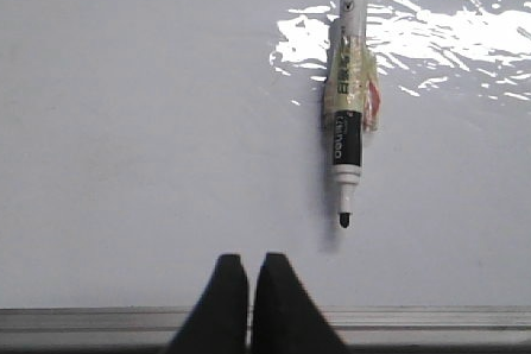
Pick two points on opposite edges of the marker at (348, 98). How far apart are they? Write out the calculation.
Physical size ≈ 1.5 cm
Opposite edges: (334, 98), (363, 99)
Apparent size = sqrt((363 - 334)^2 + (99 - 98)^2) = 29 px
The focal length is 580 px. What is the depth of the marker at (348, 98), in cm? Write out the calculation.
Depth = focal length * physical size / apparent size = 580 * 1.5 / 29 = 30.0 cm
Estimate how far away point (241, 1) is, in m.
0.342
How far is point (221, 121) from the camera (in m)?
0.317
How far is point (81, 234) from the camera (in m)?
0.295
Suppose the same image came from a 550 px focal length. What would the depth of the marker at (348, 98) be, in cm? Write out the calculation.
Depth = focal length * physical size / apparent size = 550 * 1.5 / 29 = 28.4 cm
